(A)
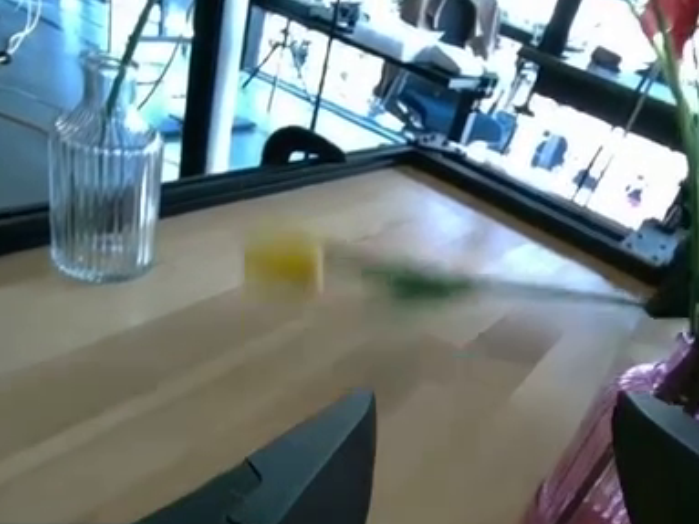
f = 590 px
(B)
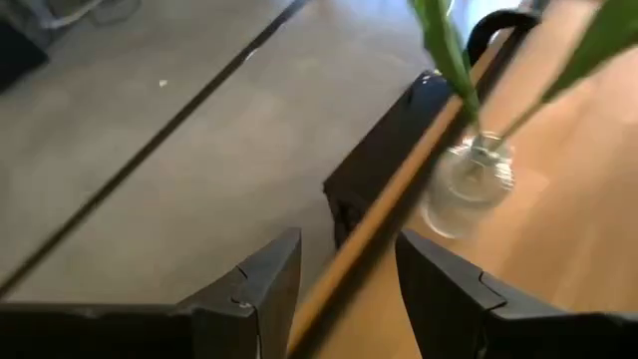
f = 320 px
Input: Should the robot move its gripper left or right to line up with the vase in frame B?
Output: Right.
